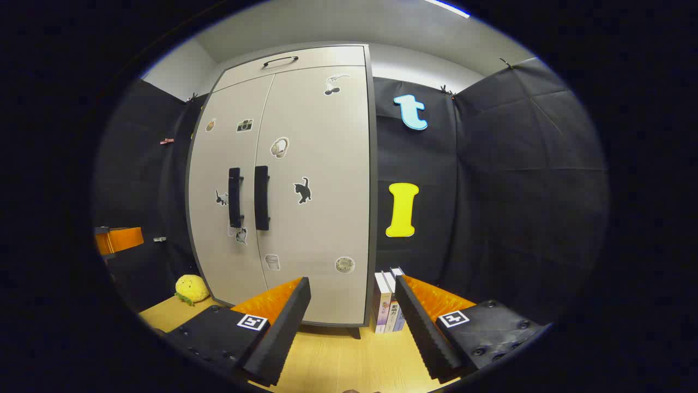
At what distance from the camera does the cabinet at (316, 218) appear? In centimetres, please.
Approximately 35.2 cm.
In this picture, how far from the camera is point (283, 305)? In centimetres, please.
Approximately 9.3 cm.
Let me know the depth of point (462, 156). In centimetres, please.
83.1 cm, roughly.
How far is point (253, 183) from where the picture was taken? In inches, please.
Around 13.5 in.
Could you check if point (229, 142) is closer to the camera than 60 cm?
Yes
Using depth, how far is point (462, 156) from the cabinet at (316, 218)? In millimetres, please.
It comes to 924 mm.
